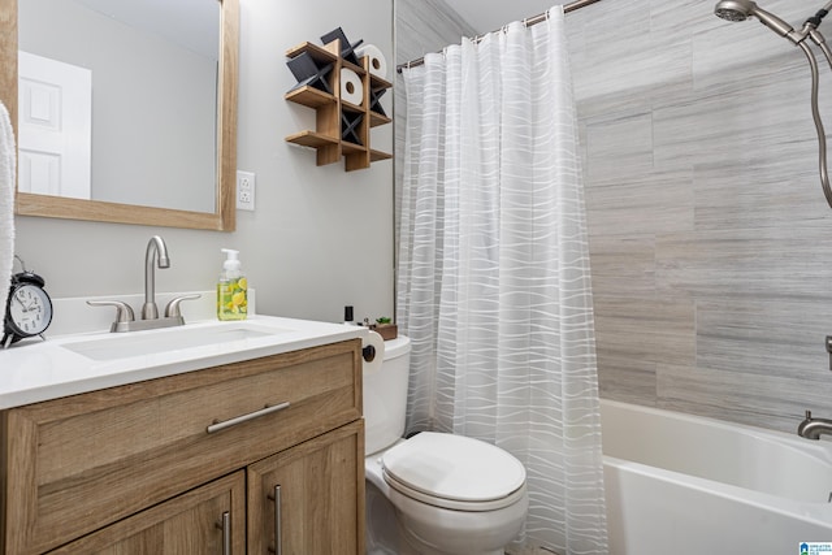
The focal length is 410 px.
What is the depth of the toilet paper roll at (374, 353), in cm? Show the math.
Opposite edges: (369, 329), (369, 375)
Real size ≈ 12.1 cm
Size in the image = 375 − 329 = 46 px
Depth = focal length × real size ÷ size in the image = 410 × 12.1 ÷ 46 = 107.8 cm
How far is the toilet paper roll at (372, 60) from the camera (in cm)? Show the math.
Opposite edges: (359, 45), (386, 78)
Real size ≈ 16.6 cm
Size in the image = √((386 − 359)² + (78 − 45)²) = 43 px
Depth = focal length × real size ÷ size in the image = 410 × 16.6 ÷ 43 = 158.3 cm
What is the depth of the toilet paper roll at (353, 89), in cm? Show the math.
Opposite edges: (351, 70), (351, 104)
Real size ≈ 12.6 cm
Size in the image = 104 − 70 = 34 px
Depth = focal length × real size ÷ size in the image = 410 × 12.6 ÷ 34 = 151.9 cm
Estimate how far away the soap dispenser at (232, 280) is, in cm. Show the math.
Opposite edges: (232, 249), (232, 320)
Real size ≈ 20.0 cm
Size in the image = 320 − 249 = 71 px
Depth = focal length × real size ÷ size in the image = 410 × 20.0 ÷ 71 = 115.5 cm
